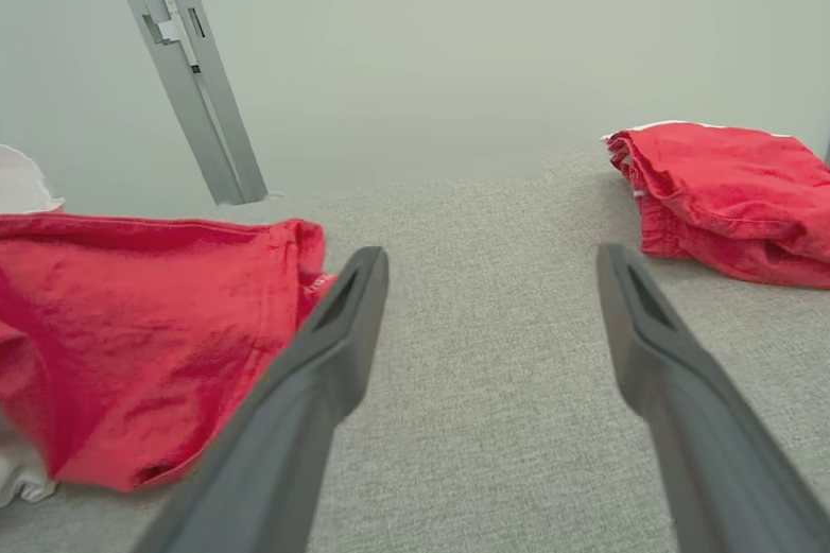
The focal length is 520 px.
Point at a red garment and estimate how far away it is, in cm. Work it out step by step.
Location: (117, 320)
Endpoints: (37, 215), (77, 482)
Span in the image = sqrt((77 - 37)^2 + (482 - 215)^2) = 270 px
Actual span ≈ 11.3 cm
Distance = focal length * actual span / span in the image = 520 * 11.3 / 270 = 21.8 cm
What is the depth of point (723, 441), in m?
0.066
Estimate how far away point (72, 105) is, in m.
0.663
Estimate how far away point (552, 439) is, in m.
0.218
